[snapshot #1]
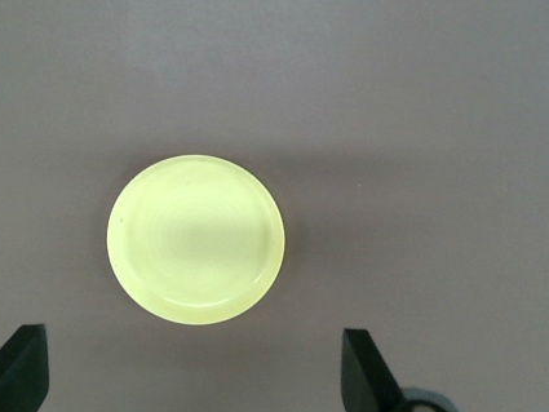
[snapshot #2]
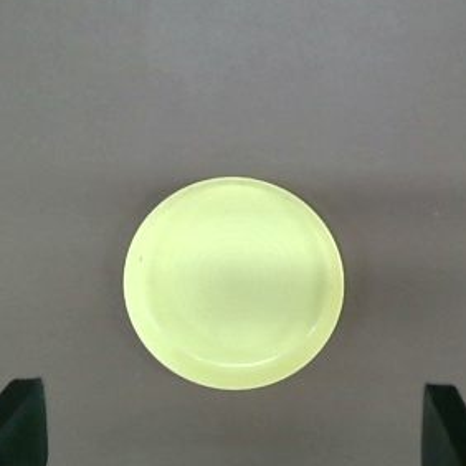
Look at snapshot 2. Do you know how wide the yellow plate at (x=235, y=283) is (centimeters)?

18.6

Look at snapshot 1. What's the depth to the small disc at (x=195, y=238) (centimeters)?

53.5

